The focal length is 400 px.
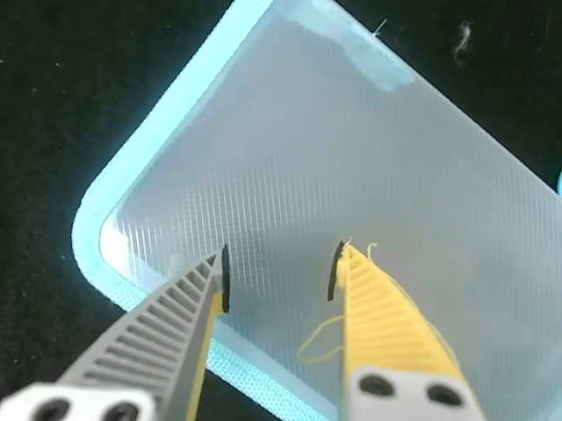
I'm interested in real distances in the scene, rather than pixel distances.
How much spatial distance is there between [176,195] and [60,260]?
0.049 m

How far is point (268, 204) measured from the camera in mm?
155

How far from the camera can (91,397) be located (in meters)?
0.070

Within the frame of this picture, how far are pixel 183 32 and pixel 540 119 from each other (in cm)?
14.6

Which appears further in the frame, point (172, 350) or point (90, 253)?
point (90, 253)

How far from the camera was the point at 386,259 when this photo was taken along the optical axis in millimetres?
159

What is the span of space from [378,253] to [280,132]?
0.203 ft

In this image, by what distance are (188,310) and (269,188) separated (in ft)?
0.214

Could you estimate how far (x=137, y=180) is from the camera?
0.151 m

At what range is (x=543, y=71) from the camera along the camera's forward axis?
0.163 meters

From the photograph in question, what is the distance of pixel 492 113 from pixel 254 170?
9.9 centimetres

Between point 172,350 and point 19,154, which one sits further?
point 19,154

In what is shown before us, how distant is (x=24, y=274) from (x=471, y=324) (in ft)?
0.567

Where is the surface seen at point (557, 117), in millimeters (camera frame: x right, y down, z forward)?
(117, -36, 164)

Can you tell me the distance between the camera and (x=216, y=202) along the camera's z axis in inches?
6.04

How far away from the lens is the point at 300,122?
15.7 centimetres

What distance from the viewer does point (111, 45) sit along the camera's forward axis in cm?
15.0

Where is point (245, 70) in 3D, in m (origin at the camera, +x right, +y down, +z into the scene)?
(-0.010, -0.052, 0.155)

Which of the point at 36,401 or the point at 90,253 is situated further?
the point at 90,253

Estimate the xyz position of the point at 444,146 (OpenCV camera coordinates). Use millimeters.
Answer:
(69, -24, 160)

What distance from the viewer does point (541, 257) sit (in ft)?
0.537
